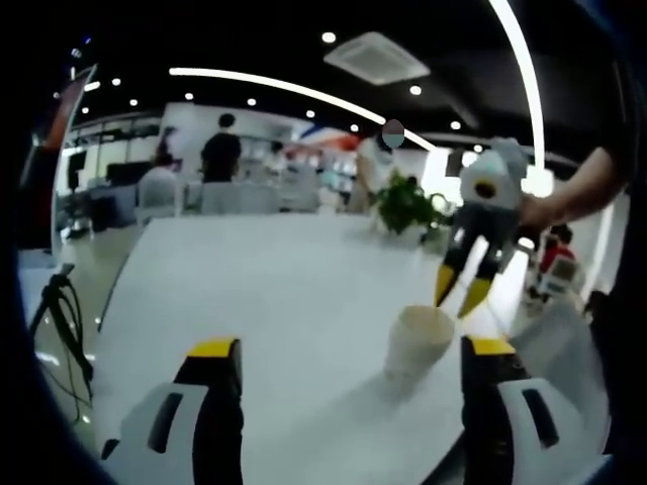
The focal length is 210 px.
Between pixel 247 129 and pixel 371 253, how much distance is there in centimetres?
484.8

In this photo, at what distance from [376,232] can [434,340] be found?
36.51 inches

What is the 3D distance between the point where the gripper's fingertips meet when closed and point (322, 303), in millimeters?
313

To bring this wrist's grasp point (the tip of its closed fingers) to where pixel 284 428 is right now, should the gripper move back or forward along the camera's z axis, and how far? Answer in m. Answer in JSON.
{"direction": "forward", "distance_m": 0.041}

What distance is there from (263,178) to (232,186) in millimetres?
4090

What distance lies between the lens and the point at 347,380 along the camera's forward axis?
0.25 meters

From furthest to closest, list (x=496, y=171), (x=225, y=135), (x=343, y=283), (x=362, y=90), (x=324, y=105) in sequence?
1. (x=324, y=105)
2. (x=362, y=90)
3. (x=225, y=135)
4. (x=343, y=283)
5. (x=496, y=171)

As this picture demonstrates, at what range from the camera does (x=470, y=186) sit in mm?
200

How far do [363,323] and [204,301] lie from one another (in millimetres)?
309

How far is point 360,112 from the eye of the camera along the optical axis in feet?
12.30

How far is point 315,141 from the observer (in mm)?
5106

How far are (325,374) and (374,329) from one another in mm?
141

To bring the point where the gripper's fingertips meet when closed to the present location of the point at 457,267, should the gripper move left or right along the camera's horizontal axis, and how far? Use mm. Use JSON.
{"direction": "right", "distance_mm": 135}

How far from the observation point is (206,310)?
0.32 metres

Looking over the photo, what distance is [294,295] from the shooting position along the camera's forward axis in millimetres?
435

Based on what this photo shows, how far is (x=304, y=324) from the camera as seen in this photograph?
0.35 meters

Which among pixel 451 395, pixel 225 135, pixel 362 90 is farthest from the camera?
pixel 362 90

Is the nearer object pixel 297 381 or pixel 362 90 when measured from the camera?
pixel 297 381

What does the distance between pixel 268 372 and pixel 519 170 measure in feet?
1.26

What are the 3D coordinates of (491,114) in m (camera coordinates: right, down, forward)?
(2.680, -2.471, 2.695)

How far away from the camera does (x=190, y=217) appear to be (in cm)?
85.3

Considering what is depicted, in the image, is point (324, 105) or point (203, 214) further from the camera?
point (324, 105)

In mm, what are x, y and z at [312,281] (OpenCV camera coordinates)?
(-79, 77, 510)

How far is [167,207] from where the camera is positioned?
1.52 meters

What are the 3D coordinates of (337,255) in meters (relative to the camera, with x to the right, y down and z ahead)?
(-0.029, 0.020, 0.711)

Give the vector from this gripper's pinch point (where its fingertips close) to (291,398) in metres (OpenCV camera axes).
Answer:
(-0.063, 0.130, 0.084)

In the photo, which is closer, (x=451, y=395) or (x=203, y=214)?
(x=451, y=395)
